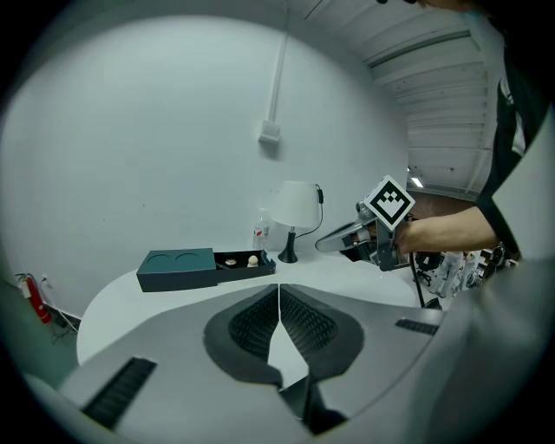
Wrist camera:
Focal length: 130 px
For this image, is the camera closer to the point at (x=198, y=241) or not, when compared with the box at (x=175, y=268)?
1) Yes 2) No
2
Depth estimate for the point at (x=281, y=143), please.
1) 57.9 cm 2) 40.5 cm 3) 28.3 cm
1
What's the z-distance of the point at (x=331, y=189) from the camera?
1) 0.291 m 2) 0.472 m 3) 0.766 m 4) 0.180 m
3
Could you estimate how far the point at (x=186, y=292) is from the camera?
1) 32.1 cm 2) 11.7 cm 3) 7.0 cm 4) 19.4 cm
1
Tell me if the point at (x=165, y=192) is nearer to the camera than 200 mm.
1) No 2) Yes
1
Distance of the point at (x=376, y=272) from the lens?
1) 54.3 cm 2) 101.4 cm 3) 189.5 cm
1
